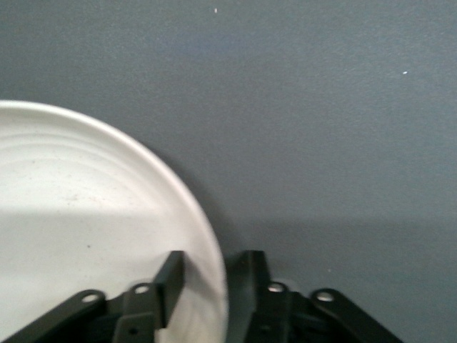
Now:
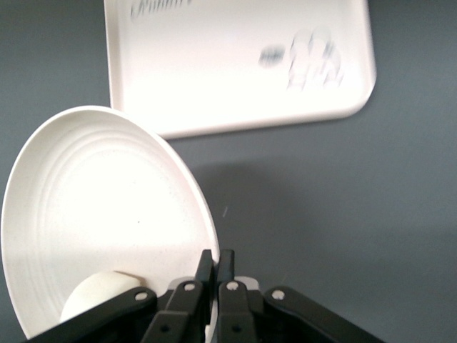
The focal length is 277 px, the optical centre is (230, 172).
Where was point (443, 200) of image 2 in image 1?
out of view
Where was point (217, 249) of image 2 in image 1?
moved
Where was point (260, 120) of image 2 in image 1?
out of view
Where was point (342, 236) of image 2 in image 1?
out of view
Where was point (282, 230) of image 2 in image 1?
out of view
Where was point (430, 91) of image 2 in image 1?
out of view
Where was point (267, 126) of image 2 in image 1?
out of view
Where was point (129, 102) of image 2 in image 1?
out of view
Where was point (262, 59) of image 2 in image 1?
out of view
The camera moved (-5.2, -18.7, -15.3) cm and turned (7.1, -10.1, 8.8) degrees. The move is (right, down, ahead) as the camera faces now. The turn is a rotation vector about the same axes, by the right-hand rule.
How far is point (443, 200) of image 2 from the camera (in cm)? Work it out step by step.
Same point in image 1: out of view, so can't triangulate
Depth ≈ 28.5 cm
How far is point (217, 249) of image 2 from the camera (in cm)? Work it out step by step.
Same point in image 1: it moved, so can't triangulate
Depth ≈ 14.3 cm
